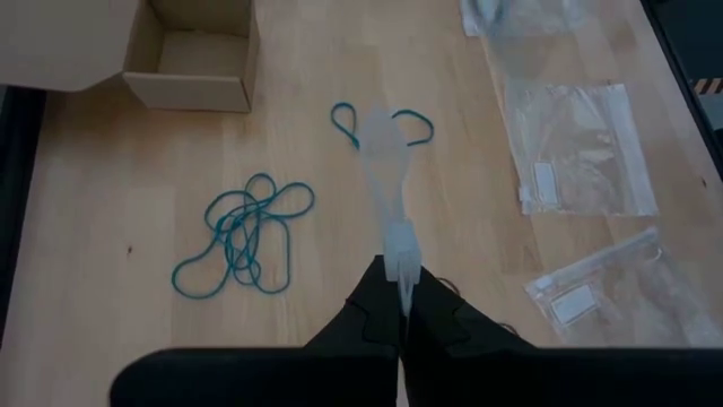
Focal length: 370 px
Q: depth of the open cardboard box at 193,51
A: ~39.2 cm
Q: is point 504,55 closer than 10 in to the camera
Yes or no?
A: no
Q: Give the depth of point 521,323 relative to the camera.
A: ~33.7 cm
